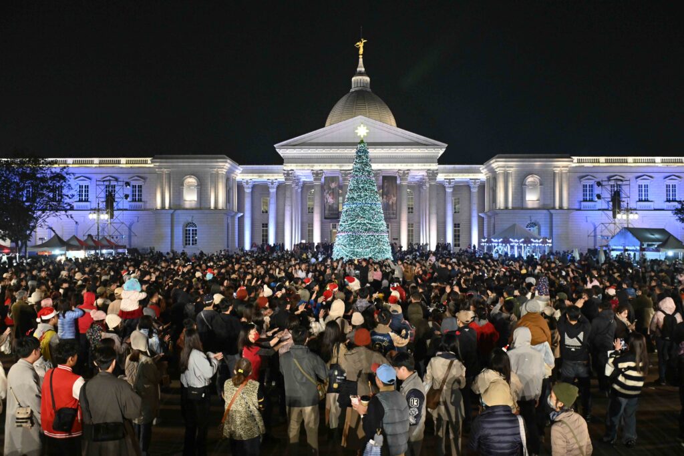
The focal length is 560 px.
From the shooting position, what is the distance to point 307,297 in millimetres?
12805

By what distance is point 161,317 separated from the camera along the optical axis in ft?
38.4

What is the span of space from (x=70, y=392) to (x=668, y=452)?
7575 millimetres

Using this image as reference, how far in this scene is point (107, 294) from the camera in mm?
12438

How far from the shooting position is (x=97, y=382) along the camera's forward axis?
17.2 feet

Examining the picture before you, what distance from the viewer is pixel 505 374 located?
20.7ft

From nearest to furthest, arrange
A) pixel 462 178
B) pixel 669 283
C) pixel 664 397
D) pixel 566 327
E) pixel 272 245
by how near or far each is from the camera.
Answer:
pixel 566 327
pixel 664 397
pixel 669 283
pixel 272 245
pixel 462 178

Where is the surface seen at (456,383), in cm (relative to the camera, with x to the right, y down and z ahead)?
(141, 192, 686)

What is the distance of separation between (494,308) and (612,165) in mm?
47903

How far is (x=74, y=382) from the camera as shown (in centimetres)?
547

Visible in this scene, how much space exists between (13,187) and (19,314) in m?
33.7

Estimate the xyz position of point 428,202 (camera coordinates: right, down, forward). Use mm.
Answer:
(7792, -2286, 50062)

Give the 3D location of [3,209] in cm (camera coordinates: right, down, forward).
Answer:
(-2325, -129, 3819)

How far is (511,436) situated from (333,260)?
23.1m

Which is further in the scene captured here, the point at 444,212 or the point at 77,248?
the point at 444,212

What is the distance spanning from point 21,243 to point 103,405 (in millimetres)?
42213

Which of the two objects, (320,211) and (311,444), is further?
(320,211)

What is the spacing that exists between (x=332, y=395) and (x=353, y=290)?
576cm

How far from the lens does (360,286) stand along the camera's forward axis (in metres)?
15.9

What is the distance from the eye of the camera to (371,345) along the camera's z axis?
7.34 metres

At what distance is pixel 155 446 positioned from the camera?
311 inches

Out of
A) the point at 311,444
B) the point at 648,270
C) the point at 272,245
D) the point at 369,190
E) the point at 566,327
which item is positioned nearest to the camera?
the point at 311,444

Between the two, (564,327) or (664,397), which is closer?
(564,327)
